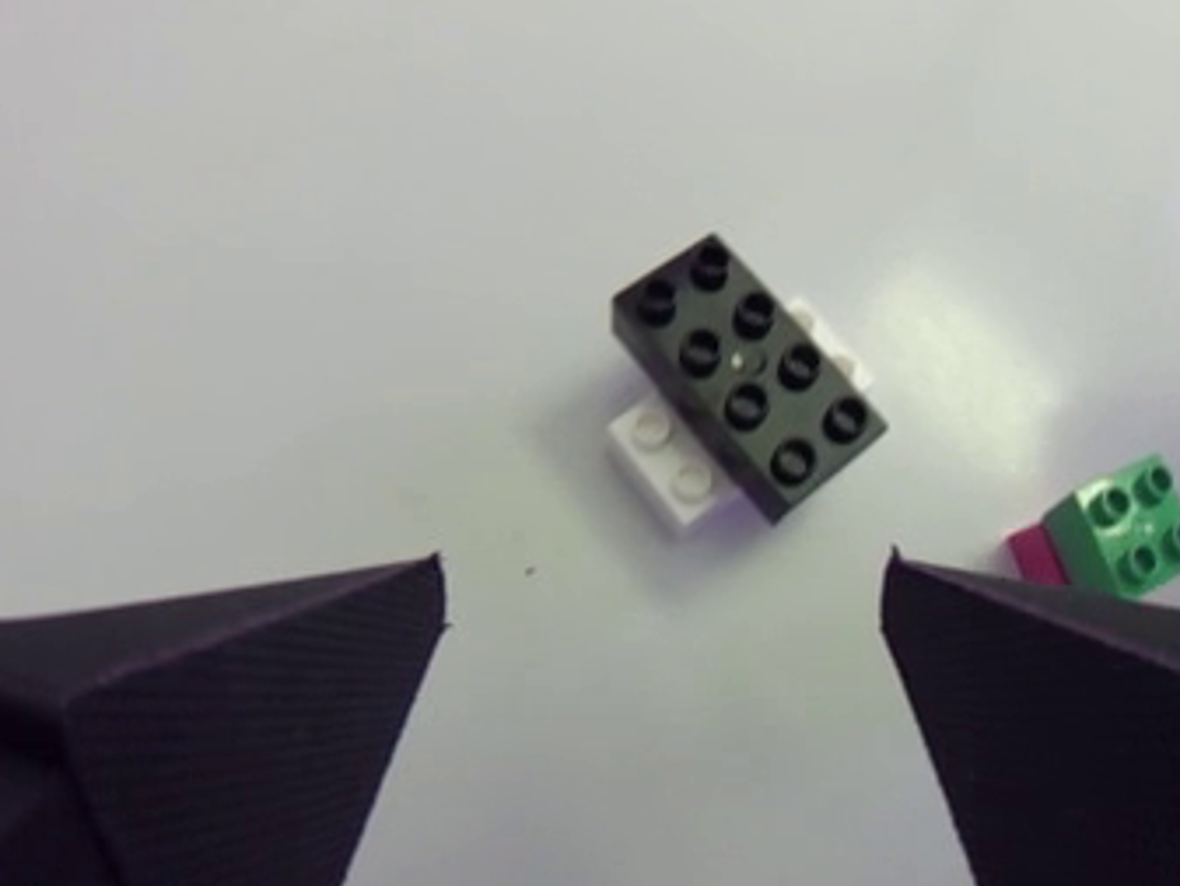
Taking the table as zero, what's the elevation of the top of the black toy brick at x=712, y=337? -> Its top is 0.043 metres up.
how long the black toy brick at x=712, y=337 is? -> My estimate is 0.061 metres.
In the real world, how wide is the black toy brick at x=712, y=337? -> About 0.035 metres.
